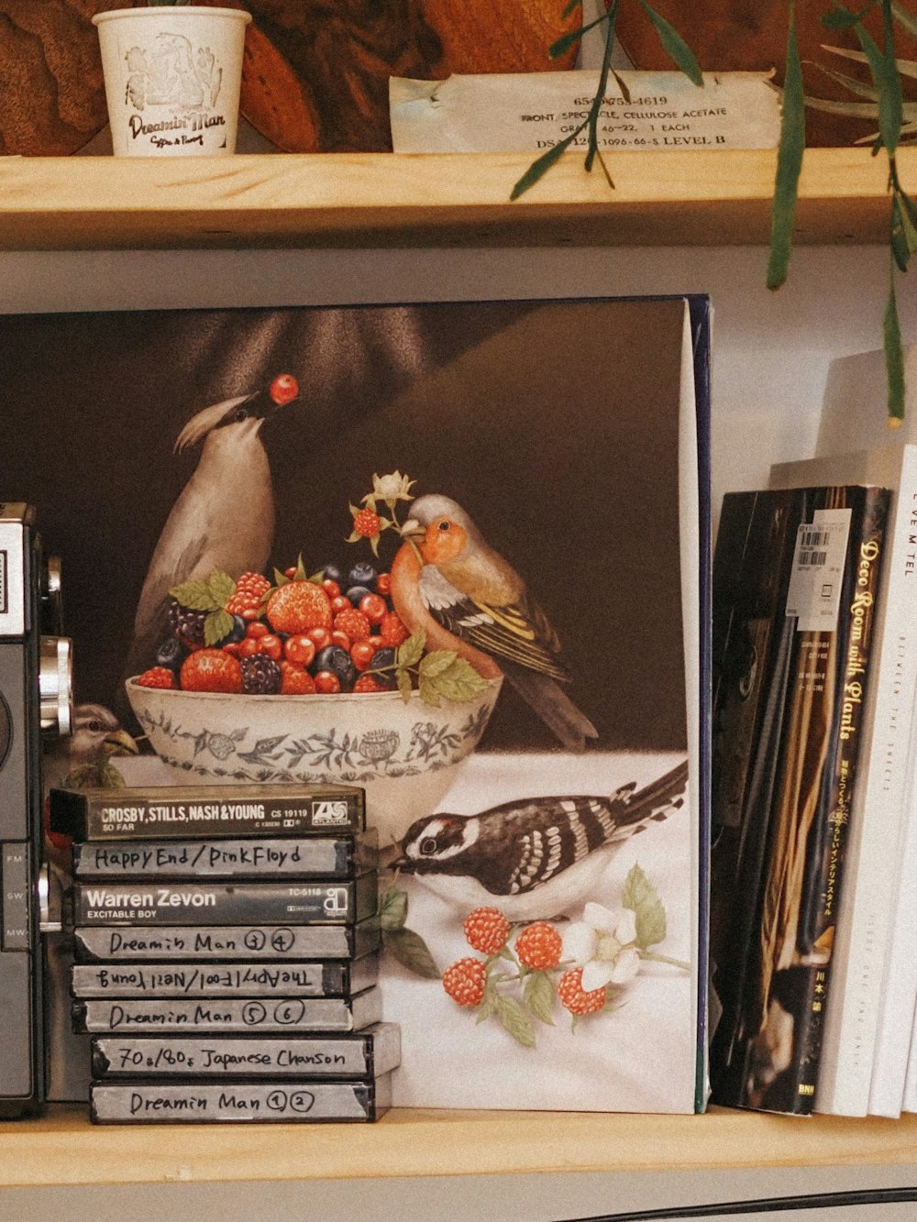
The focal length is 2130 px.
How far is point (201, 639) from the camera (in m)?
0.830
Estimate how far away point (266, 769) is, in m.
0.825
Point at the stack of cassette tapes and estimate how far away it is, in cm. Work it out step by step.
Position in the image: (226, 953)
Edges: (149, 789), (307, 1119)
Span in the image = sqrt((307 - 149)^2 + (1119 - 789)^2) = 366 px
Actual span ≈ 13.2 cm
Depth = focal length * actual span / span in the image = 2130 * 13.2 / 366 = 76.8 cm
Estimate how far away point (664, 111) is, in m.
0.838
